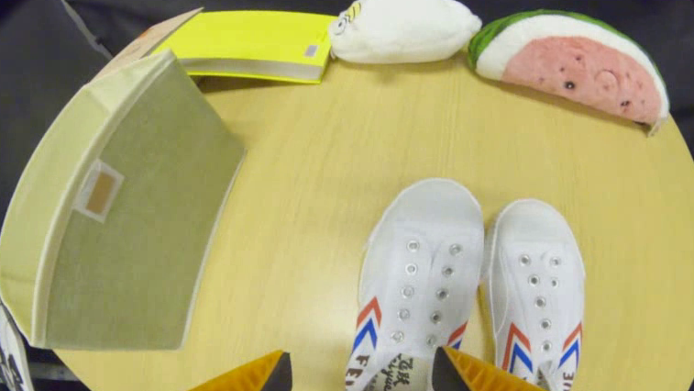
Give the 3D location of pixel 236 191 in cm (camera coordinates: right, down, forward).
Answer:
(-11.3, -0.8, 29.1)

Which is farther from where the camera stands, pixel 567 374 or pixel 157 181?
pixel 157 181

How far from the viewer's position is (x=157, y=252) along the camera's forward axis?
0.683 feet

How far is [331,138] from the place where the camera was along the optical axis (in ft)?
1.022

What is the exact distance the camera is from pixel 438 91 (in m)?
0.336

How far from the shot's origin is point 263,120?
0.340 m

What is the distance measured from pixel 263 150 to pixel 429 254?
0.216m

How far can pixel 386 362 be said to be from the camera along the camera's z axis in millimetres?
159

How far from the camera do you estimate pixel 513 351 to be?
14.5 centimetres

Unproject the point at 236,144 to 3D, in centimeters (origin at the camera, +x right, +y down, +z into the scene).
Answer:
(-12.0, -6.7, 30.4)

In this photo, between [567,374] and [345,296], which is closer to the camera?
[567,374]

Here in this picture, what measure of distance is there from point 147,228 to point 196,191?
2.71 inches

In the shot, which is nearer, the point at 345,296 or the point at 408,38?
the point at 345,296

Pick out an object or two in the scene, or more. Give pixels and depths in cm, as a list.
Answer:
- storage box [119,206]: 17.1 cm

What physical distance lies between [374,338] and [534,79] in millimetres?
361

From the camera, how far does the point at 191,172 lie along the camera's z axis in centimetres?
24.7

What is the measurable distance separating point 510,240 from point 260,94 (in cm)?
35.7

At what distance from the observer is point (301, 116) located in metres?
0.336
